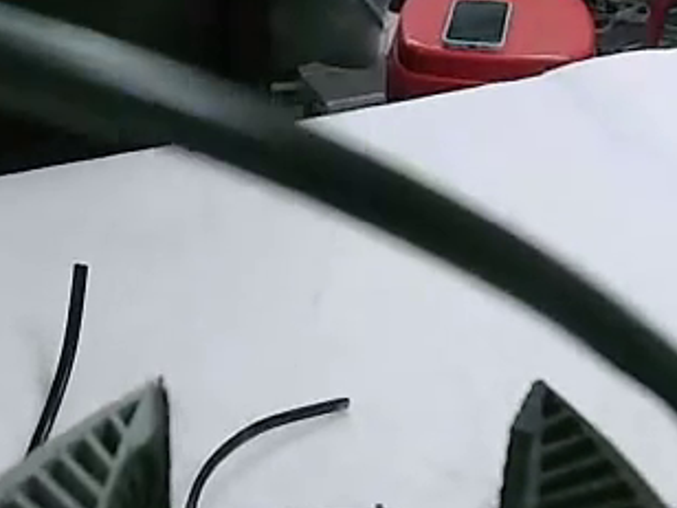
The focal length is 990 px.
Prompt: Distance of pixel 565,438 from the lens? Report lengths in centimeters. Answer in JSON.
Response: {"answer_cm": 11.2}

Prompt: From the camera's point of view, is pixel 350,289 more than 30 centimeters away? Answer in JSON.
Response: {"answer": true}

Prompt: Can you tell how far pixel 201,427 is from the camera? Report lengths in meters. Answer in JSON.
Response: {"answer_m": 0.347}

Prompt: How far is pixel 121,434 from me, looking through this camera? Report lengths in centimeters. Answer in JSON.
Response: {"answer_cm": 10.8}

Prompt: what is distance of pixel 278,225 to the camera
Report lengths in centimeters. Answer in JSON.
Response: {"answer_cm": 44.6}

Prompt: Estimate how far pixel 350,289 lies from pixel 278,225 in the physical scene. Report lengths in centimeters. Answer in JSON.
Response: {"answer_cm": 5.6}

